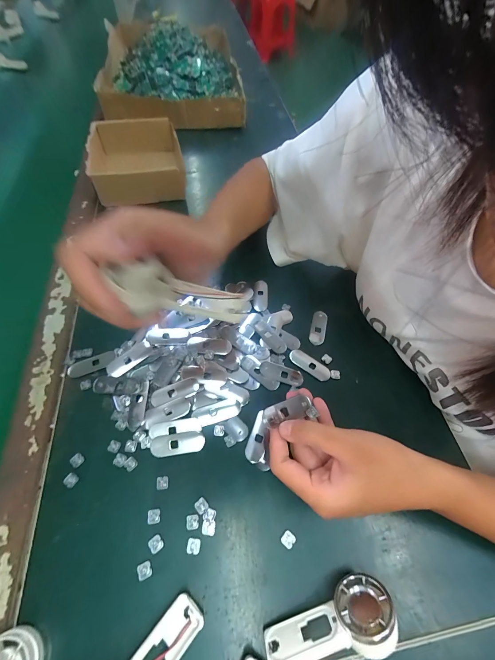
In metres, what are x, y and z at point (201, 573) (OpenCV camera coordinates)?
(-0.037, 0.193, 0.218)

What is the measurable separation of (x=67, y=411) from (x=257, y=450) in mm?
195

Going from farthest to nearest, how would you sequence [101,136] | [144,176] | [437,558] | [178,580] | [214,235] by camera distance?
1. [101,136]
2. [144,176]
3. [437,558]
4. [178,580]
5. [214,235]

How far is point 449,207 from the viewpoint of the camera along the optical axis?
0.20 metres

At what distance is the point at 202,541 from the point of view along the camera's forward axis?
0.23m

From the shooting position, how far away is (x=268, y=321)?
34.1cm

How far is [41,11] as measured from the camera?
2.719ft

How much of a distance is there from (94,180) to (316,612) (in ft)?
1.79

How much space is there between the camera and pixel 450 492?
0.19 meters

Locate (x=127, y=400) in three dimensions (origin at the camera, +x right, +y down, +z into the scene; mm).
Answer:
(-123, 73, 282)

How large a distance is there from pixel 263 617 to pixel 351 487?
127 mm

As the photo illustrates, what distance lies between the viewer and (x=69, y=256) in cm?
14.8

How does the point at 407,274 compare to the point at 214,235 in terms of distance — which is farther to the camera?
the point at 407,274

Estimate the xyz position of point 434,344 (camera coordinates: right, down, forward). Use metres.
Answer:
(0.173, 0.014, 0.255)

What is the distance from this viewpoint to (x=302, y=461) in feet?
0.73

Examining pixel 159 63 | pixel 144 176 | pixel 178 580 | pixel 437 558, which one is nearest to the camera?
pixel 178 580

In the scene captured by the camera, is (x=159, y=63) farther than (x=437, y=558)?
Yes

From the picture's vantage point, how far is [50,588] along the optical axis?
210 mm

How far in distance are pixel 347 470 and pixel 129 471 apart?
189mm

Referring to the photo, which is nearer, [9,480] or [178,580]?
[178,580]

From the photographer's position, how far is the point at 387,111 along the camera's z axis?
20.6 centimetres

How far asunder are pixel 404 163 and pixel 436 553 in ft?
1.07

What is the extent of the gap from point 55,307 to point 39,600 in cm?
27.8
